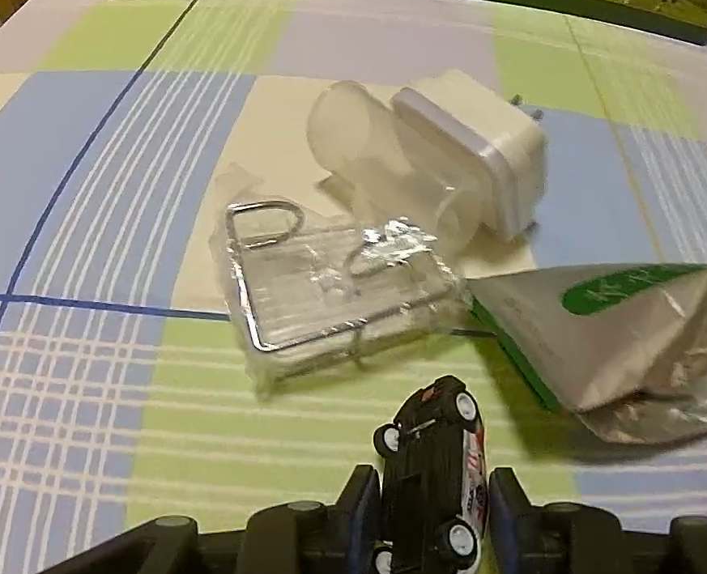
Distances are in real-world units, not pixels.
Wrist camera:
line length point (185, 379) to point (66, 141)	6 in
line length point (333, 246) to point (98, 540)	5 in
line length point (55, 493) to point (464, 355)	6 in
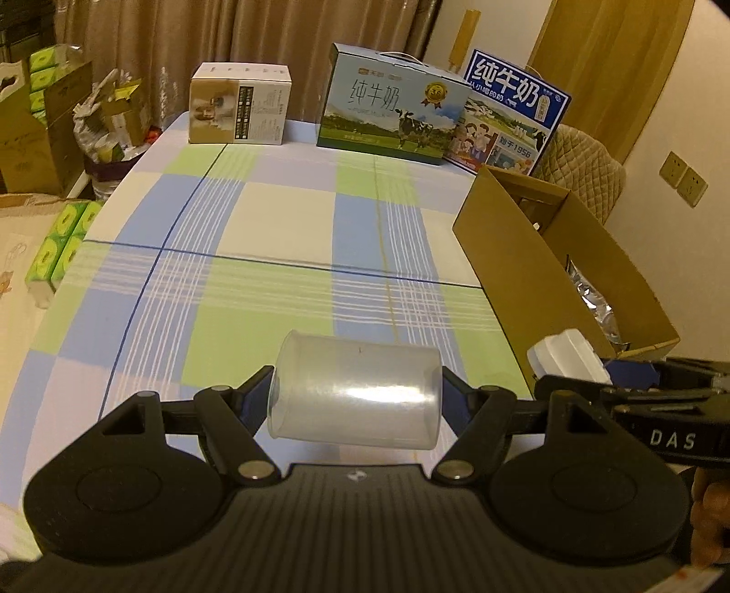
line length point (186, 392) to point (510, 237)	16 in
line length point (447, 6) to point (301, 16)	24 in
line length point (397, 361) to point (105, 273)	14 in
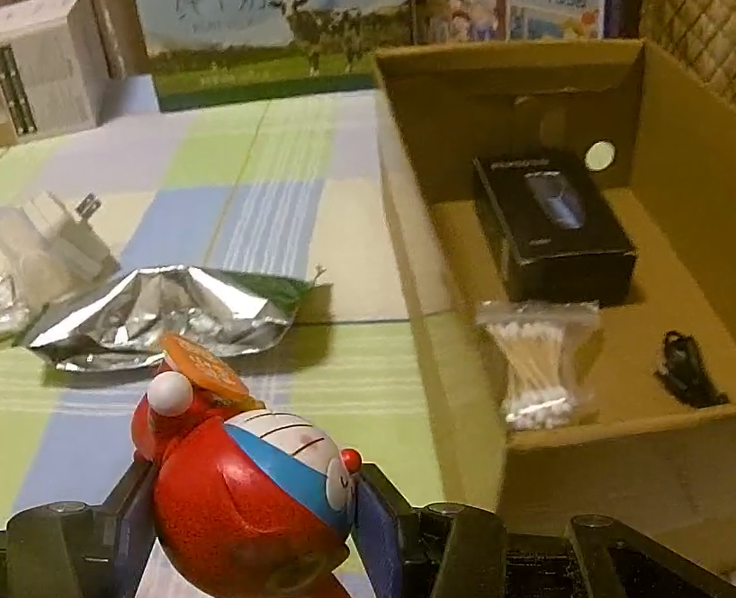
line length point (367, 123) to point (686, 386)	15 in
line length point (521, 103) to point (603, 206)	4 in
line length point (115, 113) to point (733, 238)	24 in
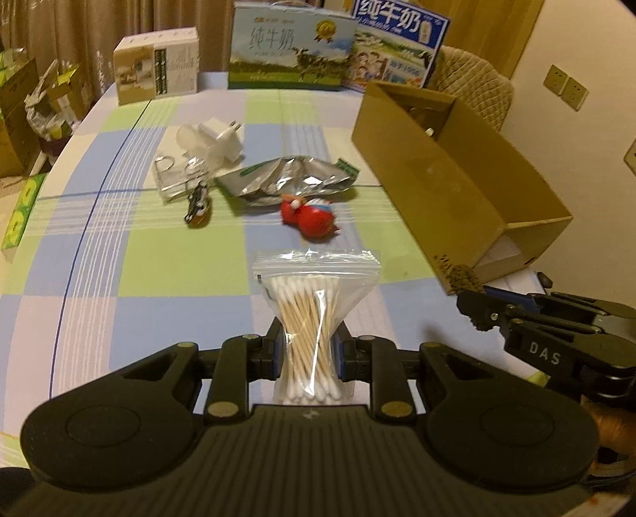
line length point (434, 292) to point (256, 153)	13 in
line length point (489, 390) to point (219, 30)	64 in
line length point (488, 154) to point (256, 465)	22 in
